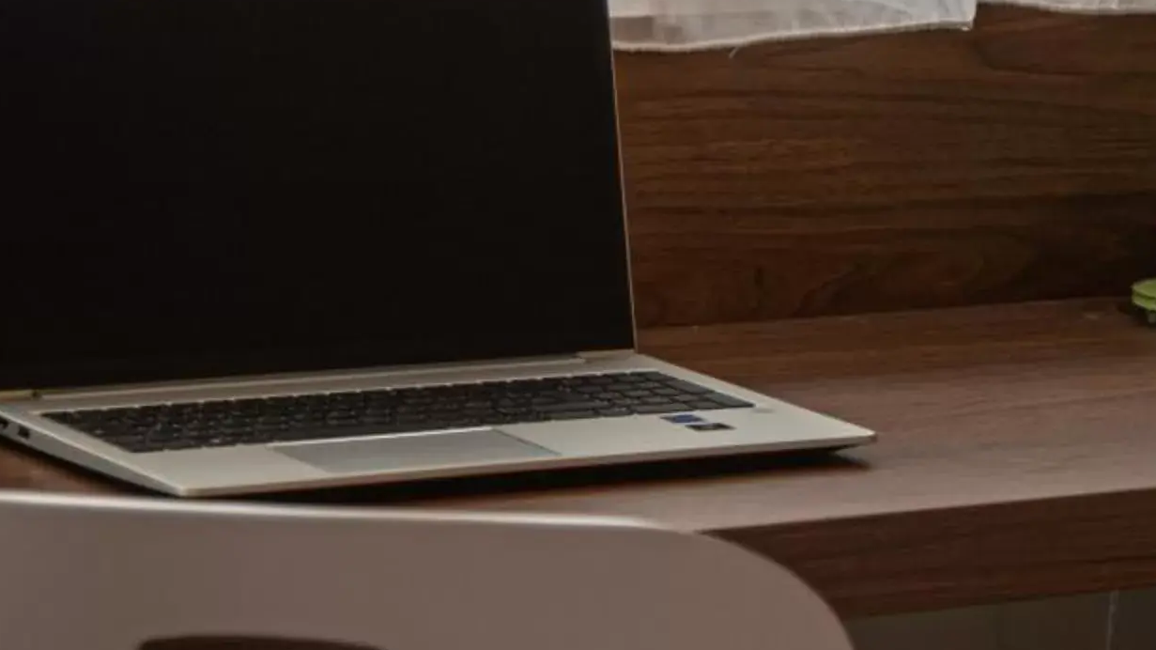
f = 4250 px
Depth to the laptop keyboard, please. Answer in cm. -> 188
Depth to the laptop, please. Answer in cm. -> 195
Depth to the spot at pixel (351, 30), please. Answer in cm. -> 198
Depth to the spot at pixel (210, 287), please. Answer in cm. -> 192
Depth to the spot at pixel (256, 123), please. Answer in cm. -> 195
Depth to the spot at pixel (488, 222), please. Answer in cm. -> 200
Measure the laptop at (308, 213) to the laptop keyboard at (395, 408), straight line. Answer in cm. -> 12
